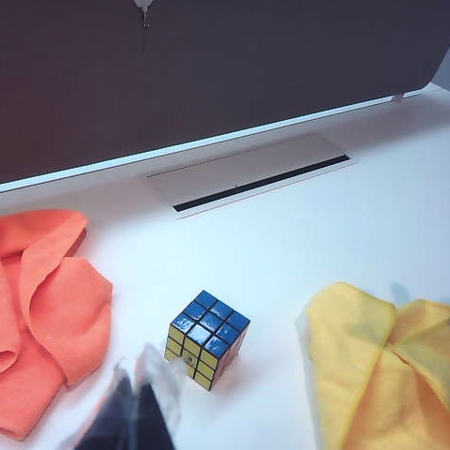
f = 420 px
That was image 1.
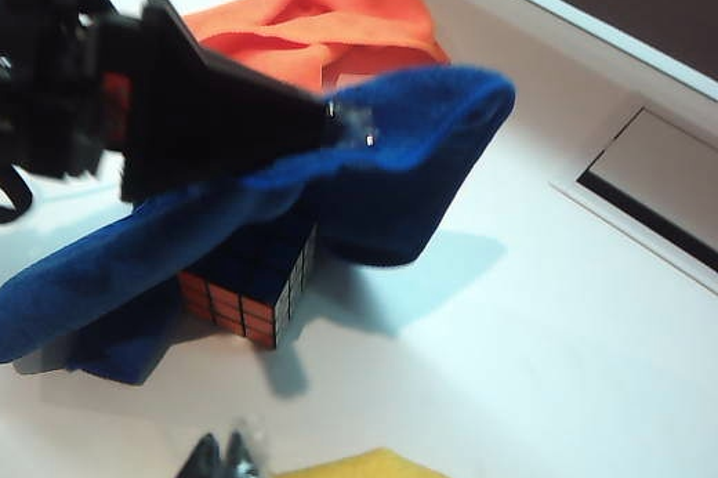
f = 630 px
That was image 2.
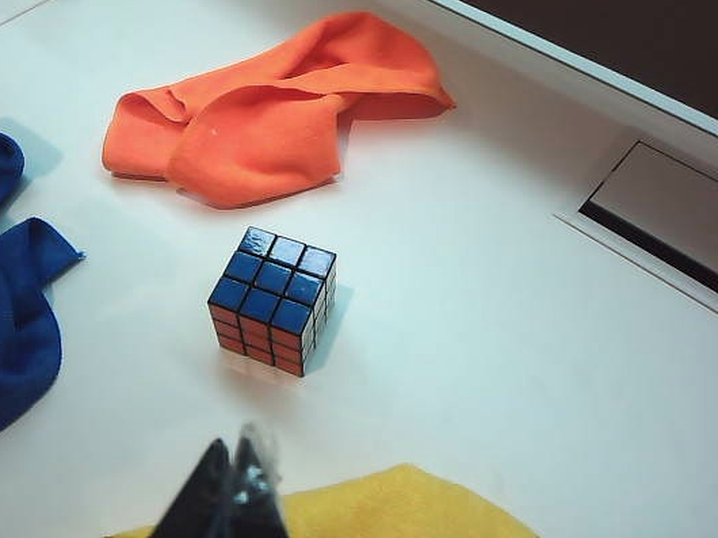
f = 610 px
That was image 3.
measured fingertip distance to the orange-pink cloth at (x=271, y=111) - 39.7 cm.
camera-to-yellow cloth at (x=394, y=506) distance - 29.6 cm.
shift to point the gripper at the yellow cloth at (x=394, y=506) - 5.6 cm right / 19.3 cm down.
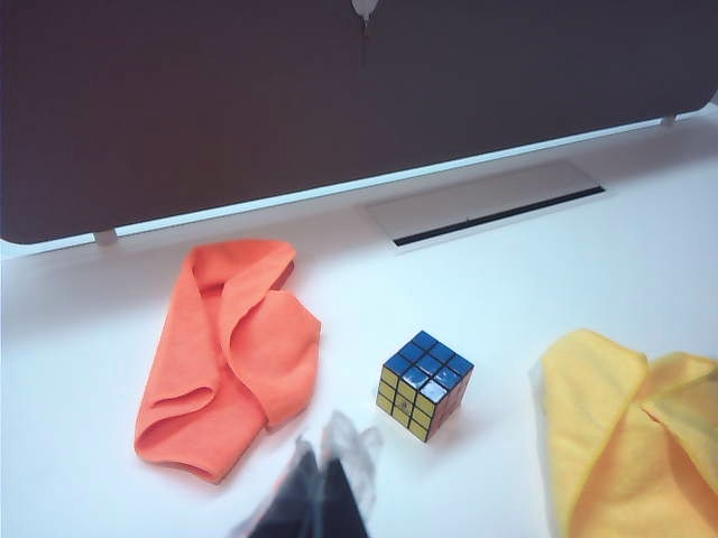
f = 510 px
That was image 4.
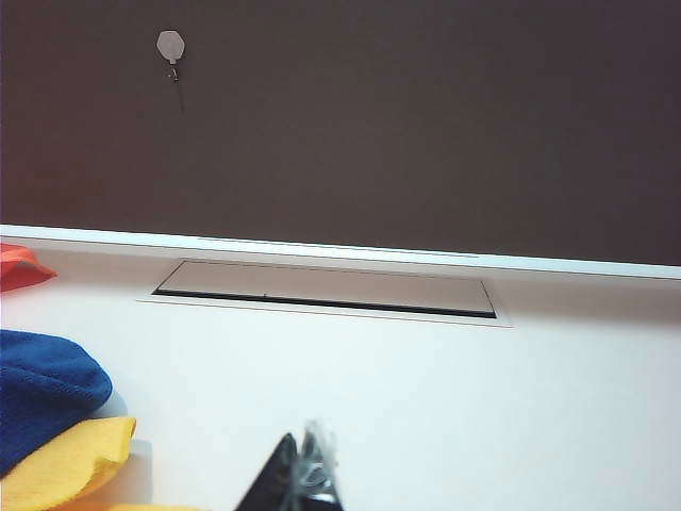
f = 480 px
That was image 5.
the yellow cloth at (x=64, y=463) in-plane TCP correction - 15.0 cm left / 15.8 cm down.
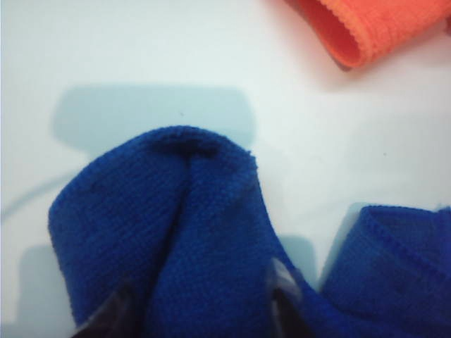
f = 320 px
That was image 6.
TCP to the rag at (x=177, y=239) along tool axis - 1.7 cm.
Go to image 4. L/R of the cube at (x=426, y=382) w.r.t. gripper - Right.
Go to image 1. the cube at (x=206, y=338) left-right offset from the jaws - 3.6 cm right.
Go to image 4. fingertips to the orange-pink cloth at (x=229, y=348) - 36.8 cm.
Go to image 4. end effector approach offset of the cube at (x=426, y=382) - 25.7 cm.
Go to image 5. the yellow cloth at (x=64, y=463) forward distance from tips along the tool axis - 10.3 cm.
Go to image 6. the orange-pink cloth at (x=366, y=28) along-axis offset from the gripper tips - 7.2 cm.
